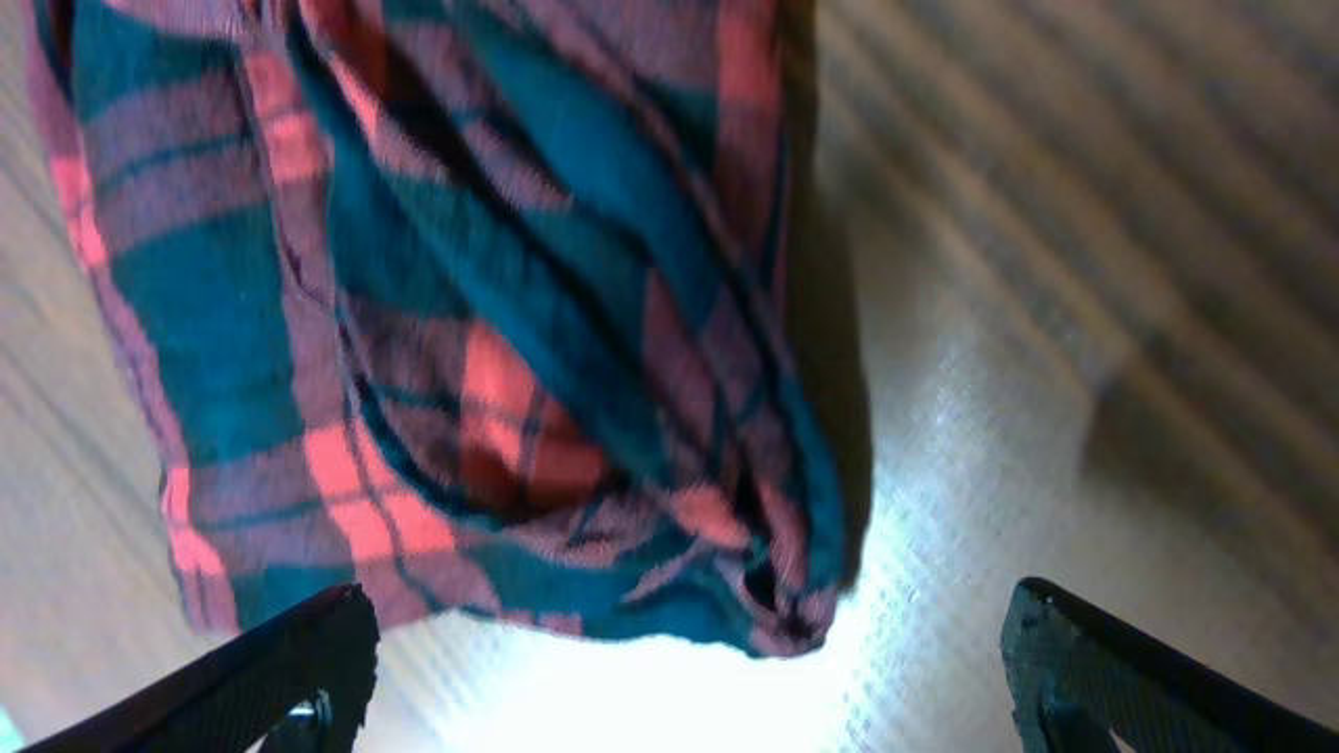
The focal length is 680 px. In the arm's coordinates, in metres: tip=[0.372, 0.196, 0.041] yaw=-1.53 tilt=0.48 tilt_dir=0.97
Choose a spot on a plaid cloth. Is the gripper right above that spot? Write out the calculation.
Plaid cloth: at (425, 206)
Spot straight below the gripper: (730, 542)
Error right in the image ~ -0.046 m
Error up in the image ~ 0.058 m
Image right, in the arm's axes = (cos(yaw), sin(yaw)) = (cos(-1.53), sin(-1.53)) = (0.041, -0.999)
Image up, in the arm's axes = (-sin(yaw), cos(yaw)) = (0.999, 0.041)
Move = error right * image right + error up * image up = -0.046 * (0.041, -0.999) + 0.058 * (0.999, 0.041) = (0.056, 0.048) m
Goal = tip + move = (0.372, 0.196) + (0.056, 0.048) = (0.428, 0.244) m
Distance to move = sqrt(0.056**2 + 0.048**2) = 0.074 m
Lined up (within 0.02 m)? 0.074 >= 0.02, so no
